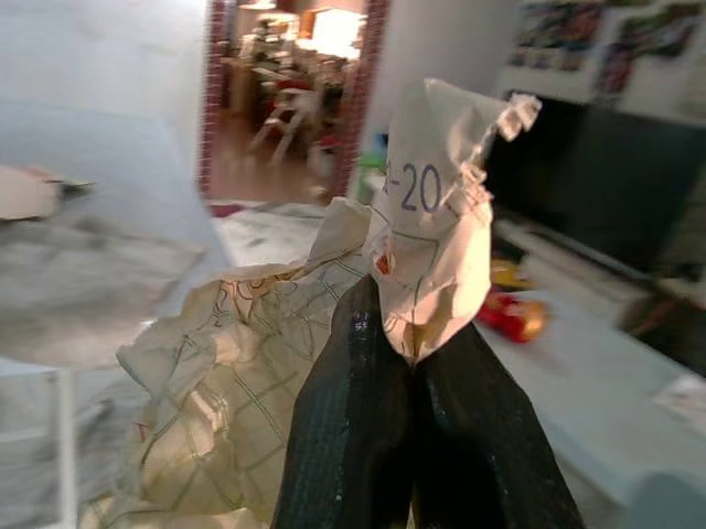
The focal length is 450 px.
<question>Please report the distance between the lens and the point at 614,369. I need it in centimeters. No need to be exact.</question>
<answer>It's about 95 cm away.</answer>
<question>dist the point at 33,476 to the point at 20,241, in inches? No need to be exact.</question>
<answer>Looks like 31 in.</answer>
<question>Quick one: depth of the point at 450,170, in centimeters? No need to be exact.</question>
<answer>Its depth is about 6 cm.</answer>
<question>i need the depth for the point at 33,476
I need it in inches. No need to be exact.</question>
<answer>Roughly 36 in from the viewpoint.</answer>
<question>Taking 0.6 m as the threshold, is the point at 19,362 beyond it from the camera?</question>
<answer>no</answer>
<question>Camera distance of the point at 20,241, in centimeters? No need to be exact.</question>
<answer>38 cm or so.</answer>
